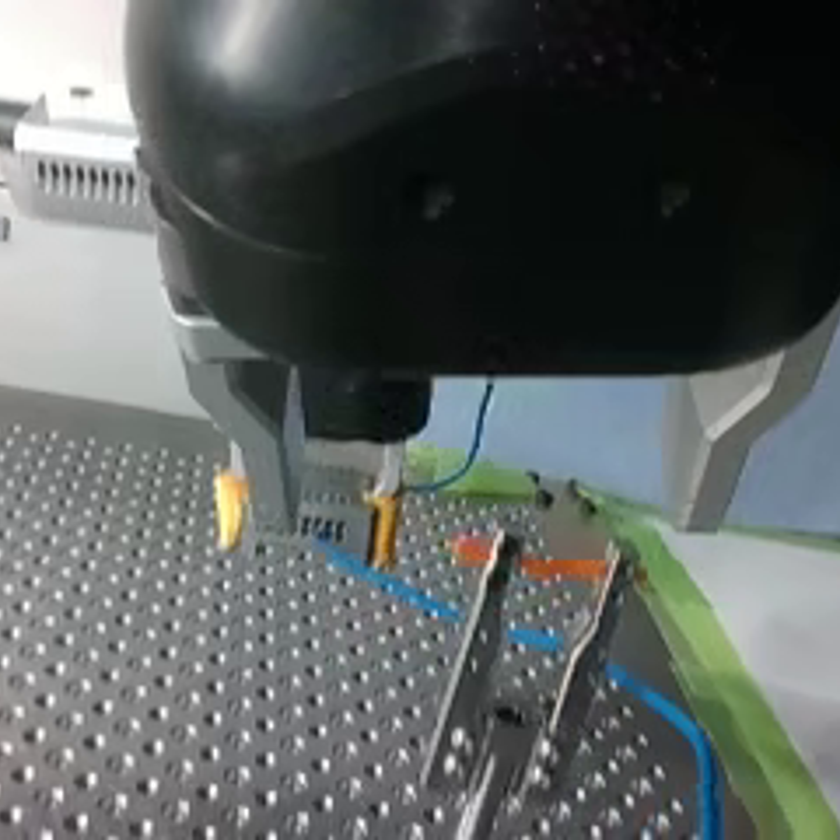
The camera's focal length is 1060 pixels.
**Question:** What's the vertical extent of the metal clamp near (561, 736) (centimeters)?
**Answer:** It's 16.6 centimeters tall.

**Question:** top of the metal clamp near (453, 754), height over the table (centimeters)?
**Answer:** It reaches 15.2 centimeters.

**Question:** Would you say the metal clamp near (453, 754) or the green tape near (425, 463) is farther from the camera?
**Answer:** The green tape, it's more distant.

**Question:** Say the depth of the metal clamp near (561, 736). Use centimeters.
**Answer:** 22.6 centimeters, roughly.

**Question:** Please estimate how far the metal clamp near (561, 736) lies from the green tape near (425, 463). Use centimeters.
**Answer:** Just about 45.3 centimeters.

